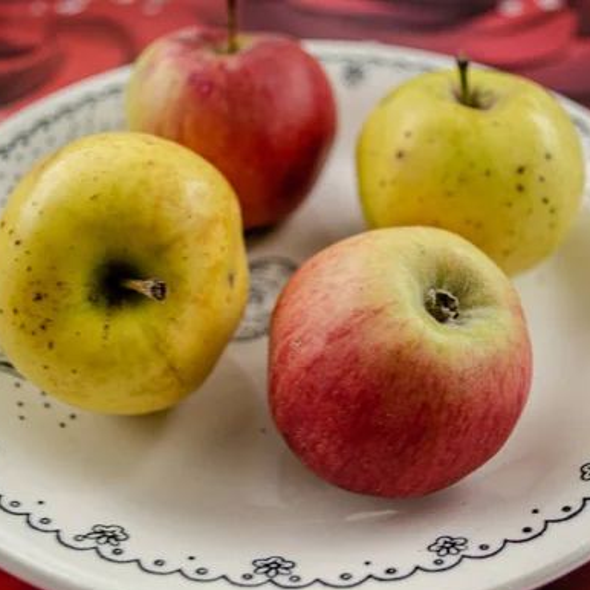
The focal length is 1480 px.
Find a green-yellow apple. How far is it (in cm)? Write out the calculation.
Location: (118, 274)
Edge pixels: (81, 405), (155, 136)
Size in pixels = √((155 − 81)² + (405 − 136)²) = 279 px
Physical size ≈ 6.7 cm
Distance = focal length × physical size / size in pixels = 1480 × 6.7 / 279 = 35.5 cm
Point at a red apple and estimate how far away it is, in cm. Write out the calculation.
Location: (399, 361)
Edge pixels: (332, 483), (463, 239)
Size in pixels = √((463 − 332)² + (483 − 239)²) = 277 px
Physical size ≈ 6.5 cm
Distance = focal length × physical size / size in pixels = 1480 × 6.5 / 277 = 34.7 cm
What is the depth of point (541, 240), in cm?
40.7
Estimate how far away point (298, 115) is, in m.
0.42
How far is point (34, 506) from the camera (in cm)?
34.9
